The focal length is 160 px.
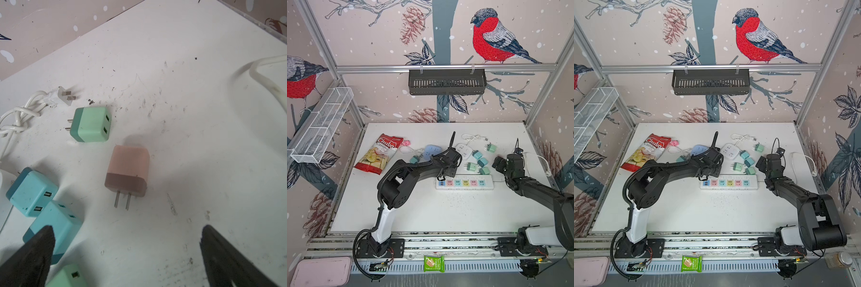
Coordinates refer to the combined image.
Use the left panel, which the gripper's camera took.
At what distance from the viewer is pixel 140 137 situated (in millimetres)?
210

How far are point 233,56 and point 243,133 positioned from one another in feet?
0.37

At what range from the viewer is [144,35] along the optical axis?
294 millimetres

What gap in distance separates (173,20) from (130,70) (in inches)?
4.83

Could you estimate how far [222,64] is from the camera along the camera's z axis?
233 millimetres

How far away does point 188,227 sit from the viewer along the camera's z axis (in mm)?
161

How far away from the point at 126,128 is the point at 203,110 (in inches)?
3.91

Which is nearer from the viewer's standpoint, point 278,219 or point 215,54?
point 278,219

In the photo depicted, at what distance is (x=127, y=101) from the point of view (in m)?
0.24

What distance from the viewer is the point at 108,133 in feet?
0.72

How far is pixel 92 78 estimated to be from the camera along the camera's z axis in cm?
27.4

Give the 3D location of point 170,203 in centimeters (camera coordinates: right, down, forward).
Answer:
(2.7, 5.8, 17.2)

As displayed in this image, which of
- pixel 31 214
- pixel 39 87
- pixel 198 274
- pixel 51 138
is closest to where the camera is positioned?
pixel 198 274

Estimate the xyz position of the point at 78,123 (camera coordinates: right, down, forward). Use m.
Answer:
(-0.086, -0.025, 0.203)

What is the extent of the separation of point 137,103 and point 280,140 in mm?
165

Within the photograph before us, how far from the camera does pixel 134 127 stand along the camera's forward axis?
0.22 meters

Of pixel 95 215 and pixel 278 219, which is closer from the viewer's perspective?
pixel 278 219
